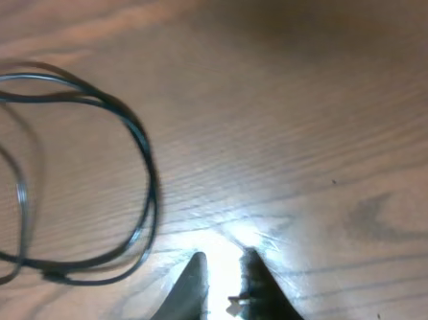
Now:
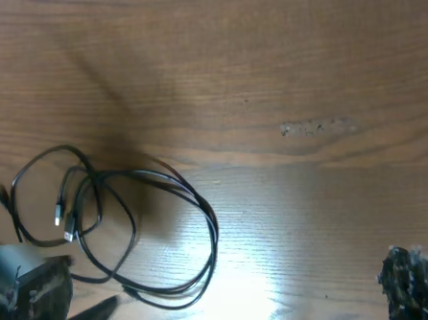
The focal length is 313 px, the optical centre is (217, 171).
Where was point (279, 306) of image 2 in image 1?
[272, 222]
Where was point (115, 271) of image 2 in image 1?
[24, 255]
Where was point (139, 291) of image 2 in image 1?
[69, 272]
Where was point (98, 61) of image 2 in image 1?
out of view
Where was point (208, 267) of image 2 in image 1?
[150, 202]
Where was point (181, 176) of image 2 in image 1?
[68, 72]
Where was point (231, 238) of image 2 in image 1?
[170, 142]
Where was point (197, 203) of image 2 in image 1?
[105, 107]
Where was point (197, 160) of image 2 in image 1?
[84, 40]
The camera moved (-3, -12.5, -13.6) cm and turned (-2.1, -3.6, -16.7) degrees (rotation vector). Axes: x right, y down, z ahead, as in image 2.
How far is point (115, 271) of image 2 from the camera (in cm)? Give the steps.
Same point in image 1: (24, 255)
Lens distortion: small
With the camera's turn undone = (24, 255) rotated by (2.1, 3.6, 16.7) degrees = (37, 187)
Shift in y = 187 - 271 = -84 px
Pixels from centre = 187 - 171 = 16 px
Depth = (focal length × move down - pixels from centre × move ahead) / shift = (313 × (-12.5) - 16 × (-13.6)) / (-84) = (-3912.5 - (-217.6)) / (-84) = -3694.9 / (-84) = 44.0 cm
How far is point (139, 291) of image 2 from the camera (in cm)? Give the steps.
Same point in image 1: (69, 272)
Lens distortion: small
With the camera's turn undone = (69, 272) rotated by (2.1, 3.6, 16.7) degrees = (73, 215)
Shift in y = 215 - 291 = -76 px
Pixels from centre = 215 - 171 = 44 px
Depth = (focal length × move down - pixels from centre × move ahead) / shift = (313 × (-12.5) - 44 × (-13.6)) / (-76) = (-3912.5 - (-598.4)) / (-76) = -3314.1 / (-76) = 43.6 cm
